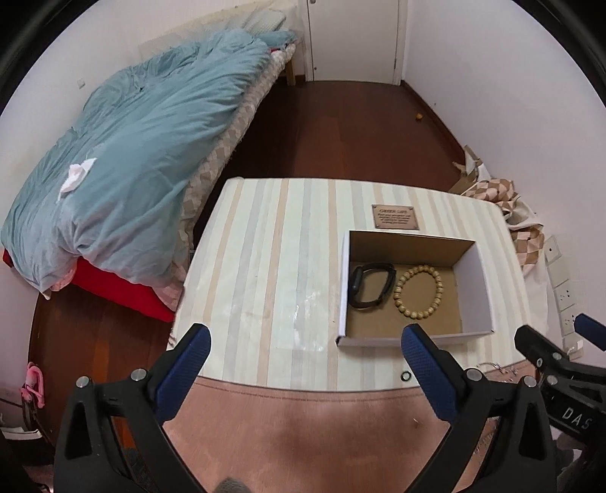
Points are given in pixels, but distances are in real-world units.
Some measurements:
Prompt: How far does the spot at pixel (256, 138) sit from the spot at pixel (232, 170)? Answer in a sentence.
Response: Taking depth into account, the spot at pixel (232, 170) and the spot at pixel (256, 138) are 0.305m apart.

Prompt: dist the spot at pixel (388, 403) to the spot at pixel (361, 123)? Answer in a sentence.
Response: The direct distance between the spot at pixel (388, 403) and the spot at pixel (361, 123) works out to 1.499m.

Prompt: Tell me the depth offset from the spot at pixel (177, 382) to the spot at pixel (361, 123). Answer in a sentence.
Response: Taking the spot at pixel (177, 382) as the reference, the spot at pixel (361, 123) is farther away by 1.214m.

Prompt: From the camera, how far is the spot at pixel (232, 170)? Answer in a sentence.
Response: The distance from the camera to the spot at pixel (232, 170) is 1.114m.

Prompt: quick q: the spot at pixel (388, 403) farther from cam than the spot at pixel (310, 64)? Return a boolean.
Response: false

Prompt: Please report the distance between the lens and the spot at pixel (347, 406). Answer in a sentence.
Response: The spot at pixel (347, 406) lies at roughly 0.225m from the camera.

Prompt: What distance separates the spot at pixel (256, 138) from the camera? Answer in a sentence.
Response: Along the camera's viewing axis, the spot at pixel (256, 138) is 1.252m out.

Prompt: Distance between the spot at pixel (347, 406) and the spot at pixel (310, 64) please
Reply in plain English.
Response: Straight-line distance, the spot at pixel (347, 406) to the spot at pixel (310, 64): 2.394m.

